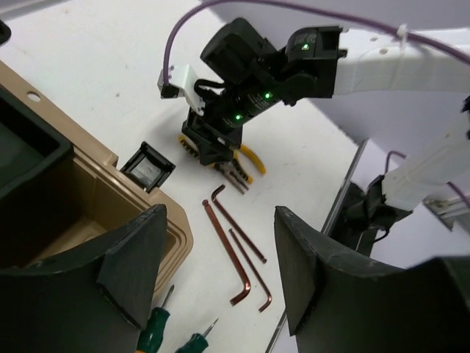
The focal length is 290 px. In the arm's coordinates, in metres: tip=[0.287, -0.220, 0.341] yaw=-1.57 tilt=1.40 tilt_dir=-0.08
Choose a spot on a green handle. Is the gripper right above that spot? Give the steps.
Green handle: at (150, 338)
Where the gripper would land: (130, 288)
Offset right in the image ≈ 0.033 m
Offset up in the image ≈ -0.063 m
Image right, in the arm's axes = (cos(yaw), sin(yaw)) = (cos(-1.57), sin(-1.57)) = (0.001, -1.000)
Image up, in the arm's axes = (-sin(yaw), cos(yaw)) = (1.000, 0.001)
Move = offset right × image right + offset up × image up = 0.033 × (0.001, -1.000) + (-0.063) × (1.000, 0.001) = (-0.063, -0.033) m
New position = tip + move = (0.287, -0.220) + (-0.063, -0.033) = (0.224, -0.253) m
Length of the move = √((-0.063)² + (-0.033)²) = 0.071 m
Lined up (within 0.02 m)? 0.071 ≥ 0.02, so no
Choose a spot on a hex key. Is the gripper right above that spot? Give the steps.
Hex key: at (209, 211)
Where the gripper would land: (130, 288)
Offset right in the image ≈ 0.112 m
Offset up in the image ≈ 0.136 m
Image right, in the arm's axes = (cos(yaw), sin(yaw)) = (cos(-1.57), sin(-1.57)) = (0.001, -1.000)
Image up, in the arm's axes = (-sin(yaw), cos(yaw)) = (1.000, 0.001)
Move = offset right × image right + offset up × image up = 0.112 × (0.001, -1.000) + 0.136 × (1.000, 0.001) = (0.136, -0.112) m
New position = tip + move = (0.287, -0.220) + (0.136, -0.112) = (0.423, -0.332) m
Length of the move = √(0.136² + (-0.112)²) = 0.176 m
Lined up (within 0.02 m)? 0.176 ≥ 0.02, so no
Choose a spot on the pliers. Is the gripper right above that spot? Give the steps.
Pliers: at (232, 170)
Where the gripper would land: (130, 288)
Offset right in the image ≈ 0.154 m
Offset up in the image ≈ 0.226 m
Image right, in the arm's axes = (cos(yaw), sin(yaw)) = (cos(-1.57), sin(-1.57)) = (0.001, -1.000)
Image up, in the arm's axes = (-sin(yaw), cos(yaw)) = (1.000, 0.001)
Move = offset right × image right + offset up × image up = 0.154 × (0.001, -1.000) + 0.226 × (1.000, 0.001) = (0.226, -0.154) m
New position = tip + move = (0.287, -0.220) + (0.226, -0.154) = (0.513, -0.374) m
Length of the move = √(0.226² + (-0.154)²) = 0.273 m
Lined up (within 0.02 m)? 0.273 ≥ 0.02, so no
